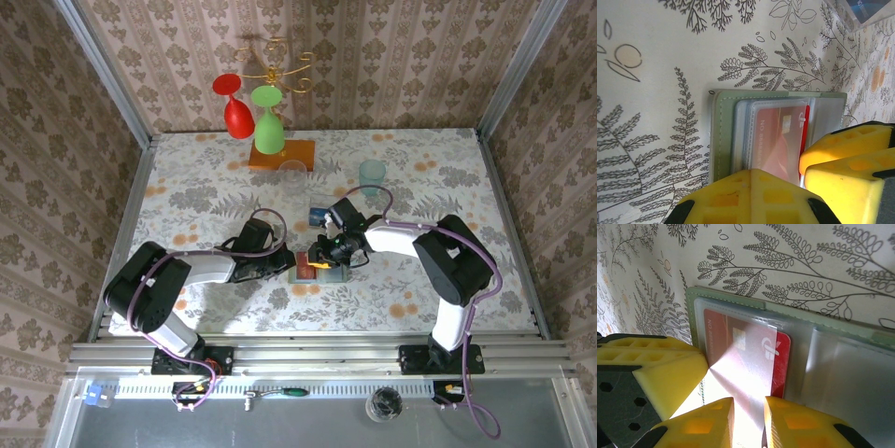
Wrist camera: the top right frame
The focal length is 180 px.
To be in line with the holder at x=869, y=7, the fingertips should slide 10 cm to the right.
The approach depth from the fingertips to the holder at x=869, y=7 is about 10 cm.
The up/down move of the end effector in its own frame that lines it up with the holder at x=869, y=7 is 8 cm up.
